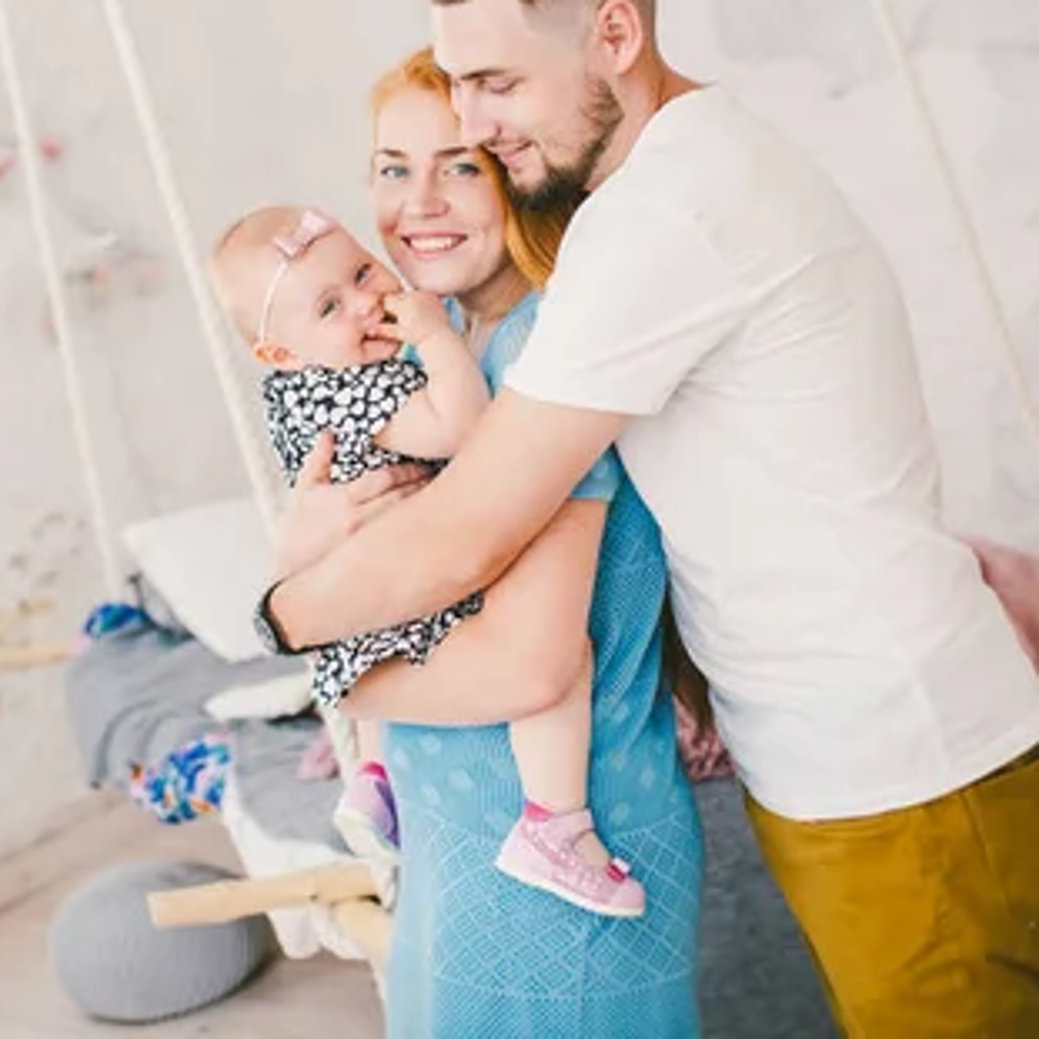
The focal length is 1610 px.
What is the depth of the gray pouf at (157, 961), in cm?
285.2
